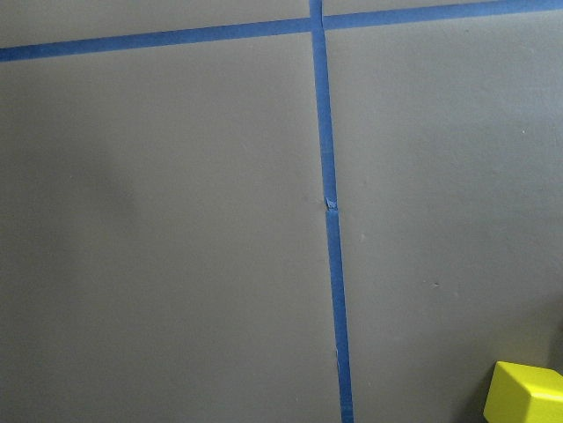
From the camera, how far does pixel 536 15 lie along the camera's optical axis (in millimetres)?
302

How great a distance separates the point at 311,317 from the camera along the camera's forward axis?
0.328 meters

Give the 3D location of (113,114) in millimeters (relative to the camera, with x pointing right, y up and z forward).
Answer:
(-129, 76, 313)

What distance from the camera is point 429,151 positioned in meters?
0.313

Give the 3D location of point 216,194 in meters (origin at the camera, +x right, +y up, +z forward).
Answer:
(-0.051, 0.015, 0.319)

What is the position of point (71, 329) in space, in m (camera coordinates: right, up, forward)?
(-0.171, -0.093, 0.331)

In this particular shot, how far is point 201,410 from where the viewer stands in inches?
13.28

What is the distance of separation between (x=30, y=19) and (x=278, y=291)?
0.280 metres

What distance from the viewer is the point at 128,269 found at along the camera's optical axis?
1.069 feet

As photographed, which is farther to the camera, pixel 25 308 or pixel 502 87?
pixel 25 308

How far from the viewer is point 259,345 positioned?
1.086 ft

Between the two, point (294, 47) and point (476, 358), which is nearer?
point (294, 47)

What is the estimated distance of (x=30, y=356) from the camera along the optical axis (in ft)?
1.096

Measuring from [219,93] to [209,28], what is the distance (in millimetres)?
48

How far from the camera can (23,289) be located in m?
0.328

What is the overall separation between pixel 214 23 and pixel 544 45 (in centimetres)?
24.8

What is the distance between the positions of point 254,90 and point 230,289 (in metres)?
0.156

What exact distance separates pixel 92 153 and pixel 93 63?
0.068 m

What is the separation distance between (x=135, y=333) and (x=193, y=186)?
129 millimetres

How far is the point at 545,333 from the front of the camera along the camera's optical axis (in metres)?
0.327
